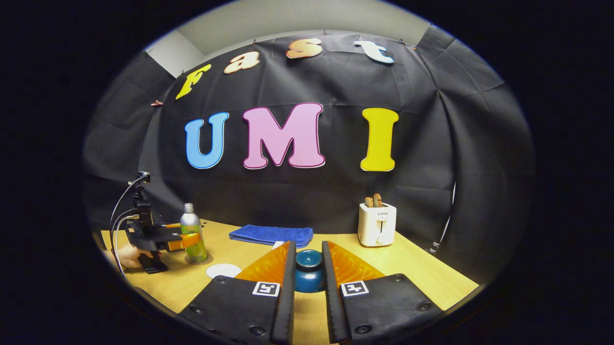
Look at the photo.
<question>How far from the camera would you say the surface at (x=389, y=86) is?
[A] 490 mm
[B] 240 mm</question>
<answer>A</answer>
<question>What's the camera depth reading for the surface at (x=324, y=77)?
[A] 939 mm
[B] 556 mm
[C] 1586 mm</question>
<answer>B</answer>
<question>Work out whether the surface at (x=245, y=154) or the surface at (x=423, y=206) is the more distant one.
[A] the surface at (x=245, y=154)
[B] the surface at (x=423, y=206)</question>
<answer>A</answer>
<question>What is the distance between the camera and the surface at (x=241, y=124)?
[A] 381 mm
[B] 629 mm</question>
<answer>B</answer>
<question>Taking depth into account, what's the distance between the surface at (x=245, y=154) and the surface at (x=310, y=95)?
[A] 642 mm
[B] 407 mm</question>
<answer>B</answer>
<question>Camera-to-surface at (x=310, y=95) range?
[A] 915 mm
[B] 361 mm
[C] 227 mm
[D] 575 mm</question>
<answer>D</answer>
<question>How far back from the lens is the surface at (x=244, y=75)?
[A] 75 mm
[B] 152 mm
[C] 308 mm
[D] 623 mm</question>
<answer>D</answer>
